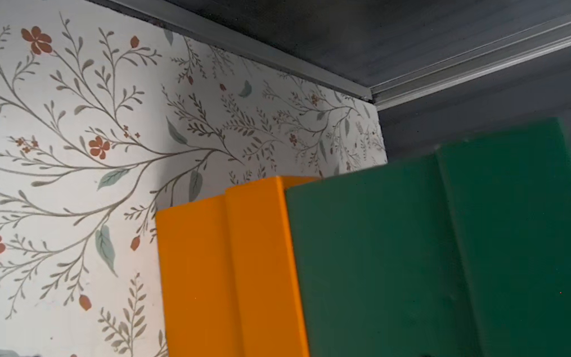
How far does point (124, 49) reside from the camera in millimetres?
277

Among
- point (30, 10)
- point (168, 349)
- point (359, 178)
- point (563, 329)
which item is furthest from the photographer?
point (168, 349)

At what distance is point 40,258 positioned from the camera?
0.20 metres

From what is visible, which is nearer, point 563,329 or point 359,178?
point 563,329

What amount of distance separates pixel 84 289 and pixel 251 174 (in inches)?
7.84

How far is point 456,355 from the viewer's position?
170 mm

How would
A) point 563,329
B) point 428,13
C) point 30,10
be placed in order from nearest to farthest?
point 563,329, point 30,10, point 428,13

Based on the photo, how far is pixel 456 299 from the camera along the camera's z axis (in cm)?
17.0

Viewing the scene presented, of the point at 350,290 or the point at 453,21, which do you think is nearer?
the point at 350,290

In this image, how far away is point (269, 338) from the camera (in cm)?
21.4

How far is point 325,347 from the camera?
19.8 cm

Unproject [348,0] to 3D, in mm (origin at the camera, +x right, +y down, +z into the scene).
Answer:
(68, -190, 442)

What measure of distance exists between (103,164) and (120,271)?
0.07 metres

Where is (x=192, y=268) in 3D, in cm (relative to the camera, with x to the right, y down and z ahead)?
(-6.4, 5.7, 25.2)

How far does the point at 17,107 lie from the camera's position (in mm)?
204

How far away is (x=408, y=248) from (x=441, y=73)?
62.7 centimetres

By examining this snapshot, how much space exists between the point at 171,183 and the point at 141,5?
0.508 ft

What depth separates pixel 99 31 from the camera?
260 mm

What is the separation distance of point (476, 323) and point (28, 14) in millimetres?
288

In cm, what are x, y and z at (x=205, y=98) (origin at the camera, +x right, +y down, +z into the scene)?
(-7.7, -7.1, 34.6)

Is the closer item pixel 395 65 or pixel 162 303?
pixel 162 303

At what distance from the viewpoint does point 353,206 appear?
0.19 metres

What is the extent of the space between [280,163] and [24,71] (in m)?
0.28
